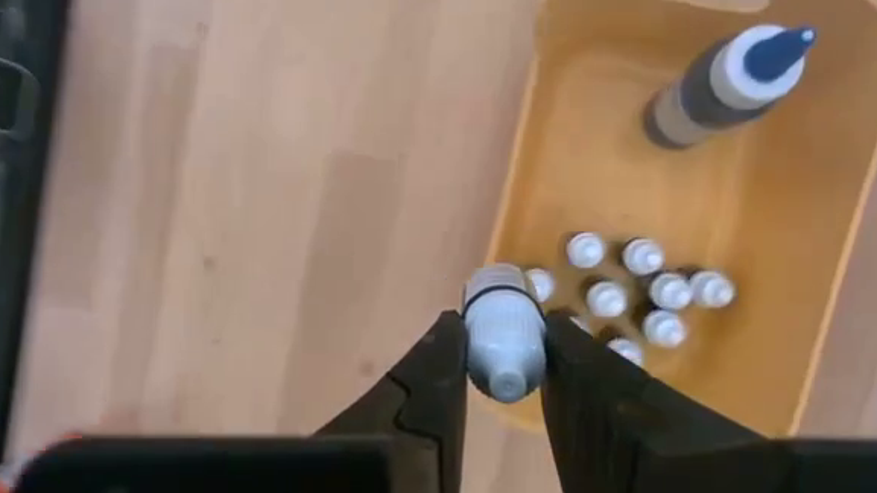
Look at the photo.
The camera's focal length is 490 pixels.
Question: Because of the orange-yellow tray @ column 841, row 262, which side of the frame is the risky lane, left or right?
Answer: right

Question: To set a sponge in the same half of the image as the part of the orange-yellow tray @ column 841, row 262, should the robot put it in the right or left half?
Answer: right

